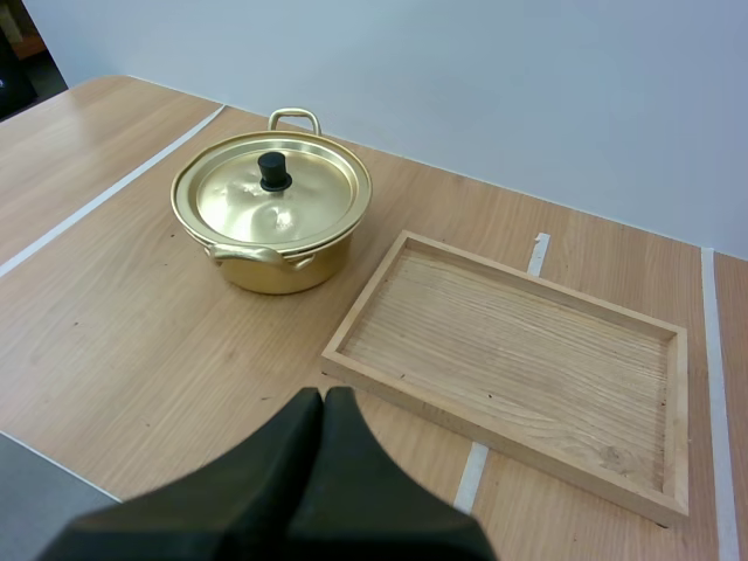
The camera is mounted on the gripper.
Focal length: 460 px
What distance separates the wooden tray from the camera? No need to be exact. -> The distance from the camera to the wooden tray is 36 centimeters.
Give an estimate of the overall length of the wooden tray. No need to be exact. -> Lengthwise, the wooden tray comes in at around 26 centimeters.
Compute the depth of the pot in camera coordinates. No need to be exact. -> The distance from the camera to the pot comes out to 38 centimeters.
